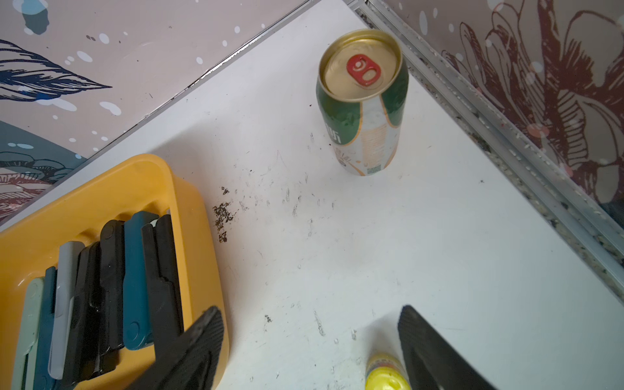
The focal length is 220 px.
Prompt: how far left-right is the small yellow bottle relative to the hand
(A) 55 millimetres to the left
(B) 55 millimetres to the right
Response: (B)

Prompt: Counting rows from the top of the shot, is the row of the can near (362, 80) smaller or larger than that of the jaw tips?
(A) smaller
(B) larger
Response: (A)

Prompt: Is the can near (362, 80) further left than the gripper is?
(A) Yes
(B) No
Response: (B)

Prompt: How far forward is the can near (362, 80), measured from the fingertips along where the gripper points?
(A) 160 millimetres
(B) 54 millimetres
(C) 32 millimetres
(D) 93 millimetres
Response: (D)

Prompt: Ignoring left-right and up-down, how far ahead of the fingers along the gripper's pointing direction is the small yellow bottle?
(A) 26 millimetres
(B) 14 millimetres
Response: (A)

